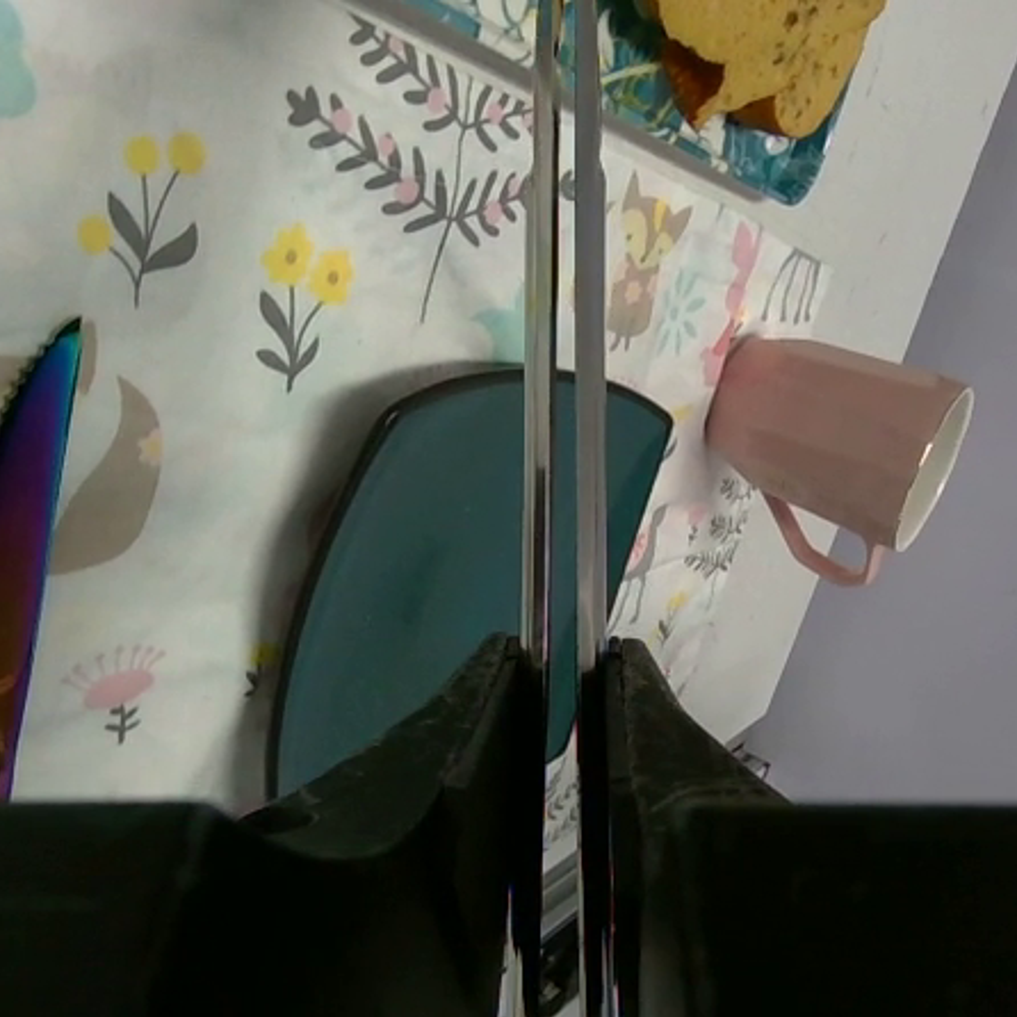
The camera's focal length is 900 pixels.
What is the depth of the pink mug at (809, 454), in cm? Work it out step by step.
True size ≈ 11.9 cm
Endpoints: (708, 423), (939, 494)
Size in the image = √((939 − 708)² + (494 − 423)²) = 242 px
Distance = focal length × true size ÷ size in the image = 900 × 11.9 ÷ 242 = 44.3 cm
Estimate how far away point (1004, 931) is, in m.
0.031
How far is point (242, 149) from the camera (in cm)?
19.3
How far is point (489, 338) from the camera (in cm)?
28.6
